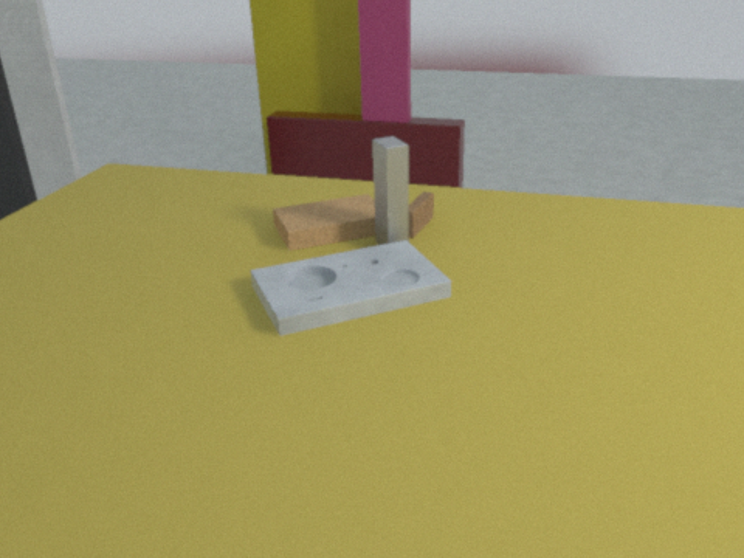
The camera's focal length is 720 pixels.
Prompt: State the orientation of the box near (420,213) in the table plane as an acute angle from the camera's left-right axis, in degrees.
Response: Roughly 65 deg

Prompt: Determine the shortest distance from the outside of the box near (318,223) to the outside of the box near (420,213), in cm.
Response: Roughly 1.7 cm

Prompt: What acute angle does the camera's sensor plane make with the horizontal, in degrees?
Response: Roughly 63 deg

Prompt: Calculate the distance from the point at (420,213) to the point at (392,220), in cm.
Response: Roughly 7.1 cm

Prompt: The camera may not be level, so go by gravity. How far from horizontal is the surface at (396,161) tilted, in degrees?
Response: Roughly 90 deg

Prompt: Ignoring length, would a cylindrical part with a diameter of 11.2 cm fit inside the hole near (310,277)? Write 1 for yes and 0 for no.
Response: 0

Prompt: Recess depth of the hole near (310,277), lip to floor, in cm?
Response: Roughly 1.1 cm

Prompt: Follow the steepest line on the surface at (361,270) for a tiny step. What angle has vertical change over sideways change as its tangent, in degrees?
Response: Roughly 1 deg

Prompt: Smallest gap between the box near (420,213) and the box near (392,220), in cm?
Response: Roughly 0.8 cm

